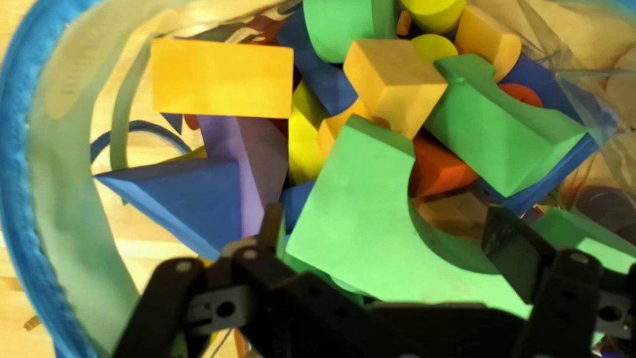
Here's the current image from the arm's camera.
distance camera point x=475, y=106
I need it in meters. It's about 0.195 meters away.
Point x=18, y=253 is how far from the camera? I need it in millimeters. Its depth is about 162 millimeters.
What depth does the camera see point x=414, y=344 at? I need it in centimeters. Point x=414, y=344 sits about 7.2 centimeters away.
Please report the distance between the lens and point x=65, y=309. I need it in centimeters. Somewhere near 17.4 centimeters.
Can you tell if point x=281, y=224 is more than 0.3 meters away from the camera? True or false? false
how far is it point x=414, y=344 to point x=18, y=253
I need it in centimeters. Just about 17.7 centimeters.
